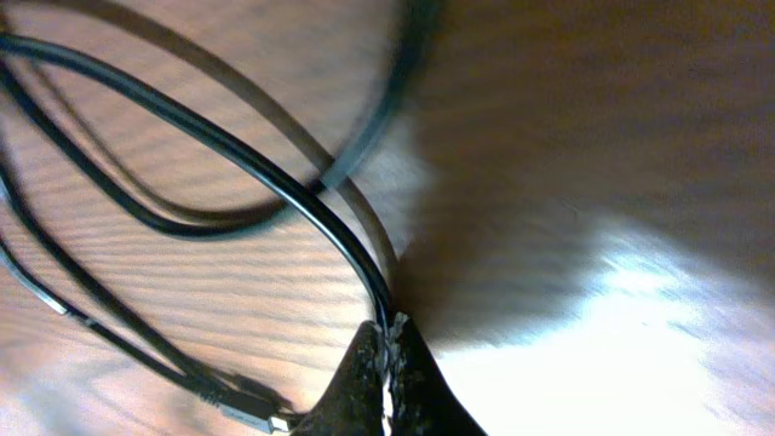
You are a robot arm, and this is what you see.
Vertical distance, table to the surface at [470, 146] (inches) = 0.0
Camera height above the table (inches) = 2.3
